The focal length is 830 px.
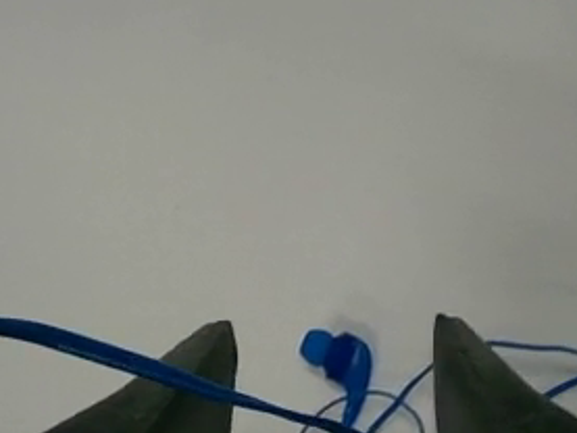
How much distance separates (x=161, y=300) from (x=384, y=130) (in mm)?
104

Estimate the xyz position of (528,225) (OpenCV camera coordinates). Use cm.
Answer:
(7.3, 0.3, 24.6)

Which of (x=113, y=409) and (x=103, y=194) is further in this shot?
(x=103, y=194)

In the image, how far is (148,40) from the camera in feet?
1.21

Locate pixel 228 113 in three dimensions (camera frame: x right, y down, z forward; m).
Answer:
(-0.023, -0.040, 0.327)

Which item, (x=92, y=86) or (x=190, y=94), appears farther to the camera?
(x=92, y=86)

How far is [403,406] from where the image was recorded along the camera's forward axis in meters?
0.25

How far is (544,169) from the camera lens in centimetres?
24.9

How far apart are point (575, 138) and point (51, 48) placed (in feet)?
0.85

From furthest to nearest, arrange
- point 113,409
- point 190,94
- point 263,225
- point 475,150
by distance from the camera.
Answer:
point 190,94 > point 263,225 > point 475,150 > point 113,409

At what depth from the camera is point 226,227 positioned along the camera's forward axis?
30.7 cm

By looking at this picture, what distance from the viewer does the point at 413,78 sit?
11.30 inches

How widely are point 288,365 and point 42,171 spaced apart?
0.534 ft

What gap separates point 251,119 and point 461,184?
3.69 inches

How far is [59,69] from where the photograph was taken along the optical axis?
393 mm

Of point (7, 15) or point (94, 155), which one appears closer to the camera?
point (94, 155)

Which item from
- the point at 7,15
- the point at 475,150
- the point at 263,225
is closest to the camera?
the point at 475,150

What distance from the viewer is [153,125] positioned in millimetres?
347

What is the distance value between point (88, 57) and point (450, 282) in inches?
8.44

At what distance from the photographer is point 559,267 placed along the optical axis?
23.6cm

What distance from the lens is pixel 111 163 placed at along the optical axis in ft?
1.15

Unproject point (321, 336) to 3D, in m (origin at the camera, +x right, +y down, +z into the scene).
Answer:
(0.011, 0.037, 0.254)

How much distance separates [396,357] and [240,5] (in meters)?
0.17
